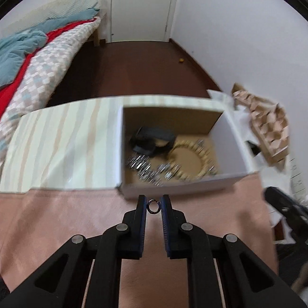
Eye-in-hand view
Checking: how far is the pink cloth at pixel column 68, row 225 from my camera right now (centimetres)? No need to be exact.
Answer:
17 cm
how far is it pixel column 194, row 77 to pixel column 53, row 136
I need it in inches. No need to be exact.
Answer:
54 in
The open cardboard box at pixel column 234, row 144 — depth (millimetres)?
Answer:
208 mm
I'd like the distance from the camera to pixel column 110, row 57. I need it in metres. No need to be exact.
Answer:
1.31 m
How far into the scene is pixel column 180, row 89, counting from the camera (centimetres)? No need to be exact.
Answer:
110 cm
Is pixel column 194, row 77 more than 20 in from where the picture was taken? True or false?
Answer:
True
